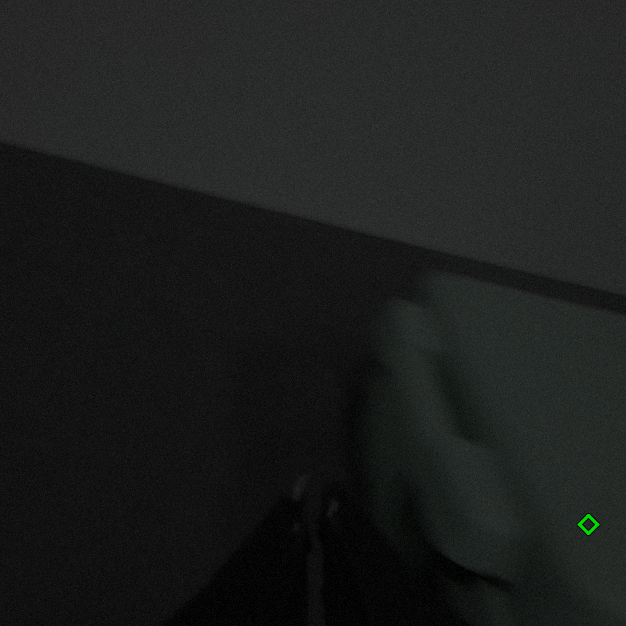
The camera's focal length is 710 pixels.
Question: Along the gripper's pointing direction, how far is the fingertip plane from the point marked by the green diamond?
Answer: 9.6 centimeters

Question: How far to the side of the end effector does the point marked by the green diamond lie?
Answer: 9.0 centimeters to the right

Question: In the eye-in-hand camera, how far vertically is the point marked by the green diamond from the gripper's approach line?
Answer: 7.1 centimeters down

